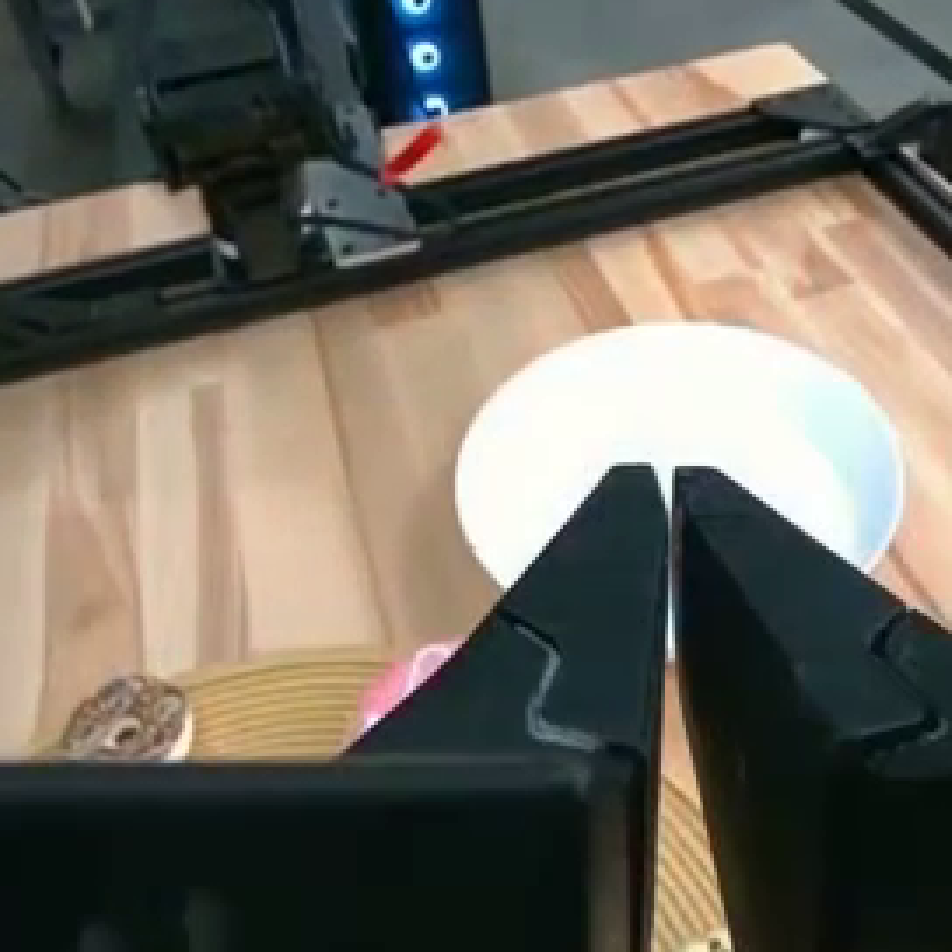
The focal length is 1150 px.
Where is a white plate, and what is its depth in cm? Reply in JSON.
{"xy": [670, 393], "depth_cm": 56.8}
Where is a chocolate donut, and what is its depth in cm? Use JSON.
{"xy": [134, 719], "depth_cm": 42.9}
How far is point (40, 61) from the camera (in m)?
2.406
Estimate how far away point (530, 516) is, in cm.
51.3
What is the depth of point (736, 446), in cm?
53.9
